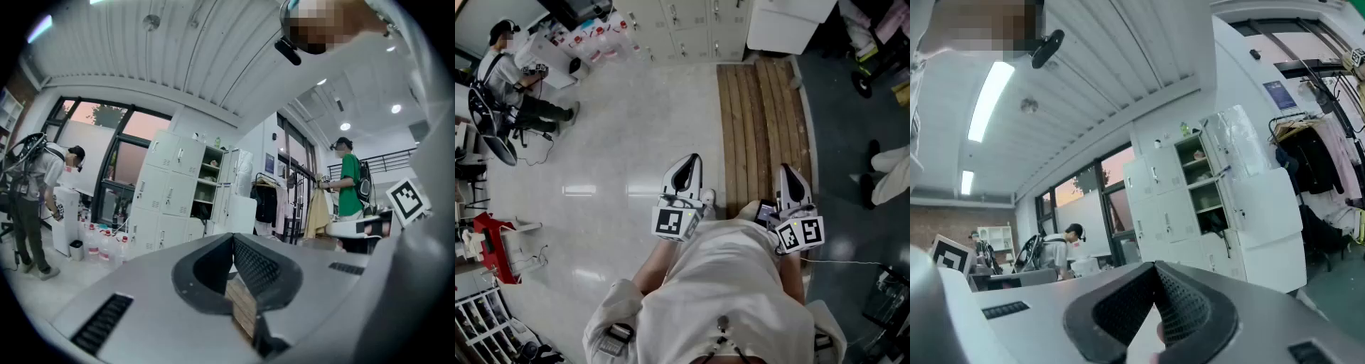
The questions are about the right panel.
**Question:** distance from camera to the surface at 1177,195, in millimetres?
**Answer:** That's 1194 mm.

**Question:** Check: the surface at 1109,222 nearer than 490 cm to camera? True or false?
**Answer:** true

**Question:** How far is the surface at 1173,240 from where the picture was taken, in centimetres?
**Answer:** It's 114.5 cm away.

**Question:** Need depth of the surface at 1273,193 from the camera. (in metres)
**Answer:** Looks like 0.720 m.

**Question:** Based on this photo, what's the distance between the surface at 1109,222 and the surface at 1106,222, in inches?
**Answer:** Estimated: 1.9 in.

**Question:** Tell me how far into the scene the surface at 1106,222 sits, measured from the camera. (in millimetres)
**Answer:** Estimated at 2340 mm.

